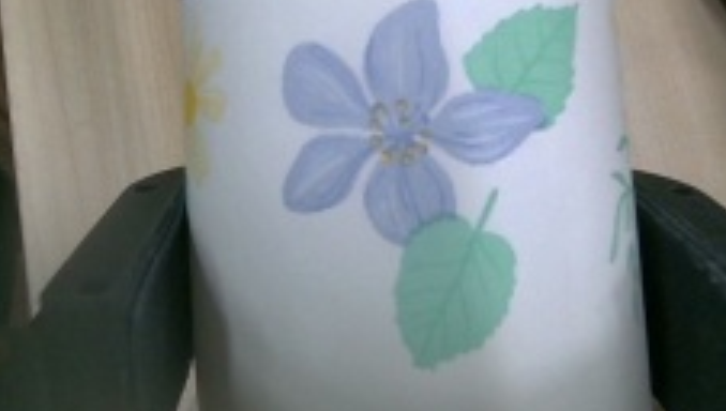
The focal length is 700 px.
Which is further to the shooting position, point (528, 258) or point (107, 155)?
point (107, 155)

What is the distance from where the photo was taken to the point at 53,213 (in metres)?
0.171

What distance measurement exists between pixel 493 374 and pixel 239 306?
0.078 ft

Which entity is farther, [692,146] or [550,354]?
[692,146]

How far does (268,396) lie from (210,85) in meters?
0.030

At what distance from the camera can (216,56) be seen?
0.216ft

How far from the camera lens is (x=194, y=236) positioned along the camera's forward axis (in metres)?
0.072

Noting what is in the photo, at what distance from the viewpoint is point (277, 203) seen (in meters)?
0.062

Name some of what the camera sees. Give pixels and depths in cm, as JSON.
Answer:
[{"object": "flowered cup", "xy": [403, 174], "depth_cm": 5.9}]

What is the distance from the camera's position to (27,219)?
0.171 meters

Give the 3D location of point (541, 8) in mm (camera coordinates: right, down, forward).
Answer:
(16, -18, 62)

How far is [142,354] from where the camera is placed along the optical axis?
63 mm

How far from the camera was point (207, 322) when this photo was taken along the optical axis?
2.76 inches

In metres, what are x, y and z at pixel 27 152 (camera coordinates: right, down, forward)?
(-0.085, -0.013, 0.174)

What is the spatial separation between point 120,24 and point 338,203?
14.2cm

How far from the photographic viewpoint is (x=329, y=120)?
0.060m

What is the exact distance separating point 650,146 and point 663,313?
104 millimetres

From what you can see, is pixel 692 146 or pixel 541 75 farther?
pixel 692 146
